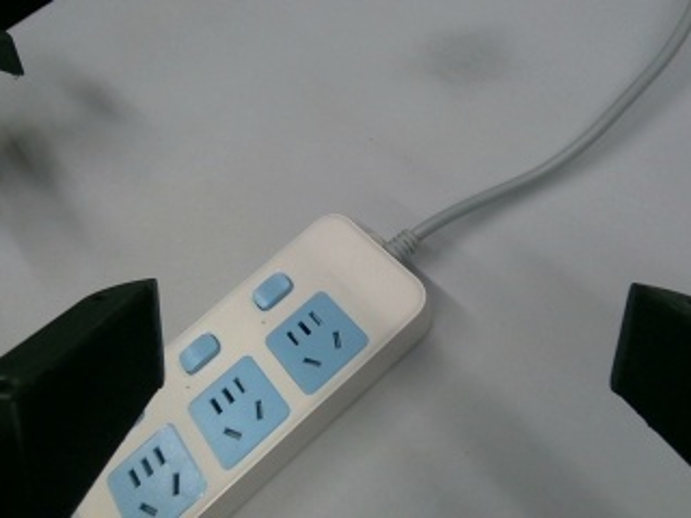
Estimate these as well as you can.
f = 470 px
> If I drew a straight line from the point at column 57, row 322 to the power strip @ column 258, row 374, how long would it be in millimetres?
about 128 mm
> Say which is nearer to the lens: the point at column 536, row 126 or the point at column 87, row 152.
the point at column 536, row 126
> Quick one: depth of the power strip @ column 258, row 374 in millimetres?
about 196 mm
> Would you say the point at column 489, row 98 is behind the point at column 467, row 380, depth-wise, from the camera's view? Answer yes or no.
yes
> camera to the point at column 57, row 322 longer than camera to the point at column 491, row 478? Answer yes or no.
no
> Work out how far the point at column 553, row 132 is from the camera's viewpoint. (Unit: millimetres)
about 257 mm
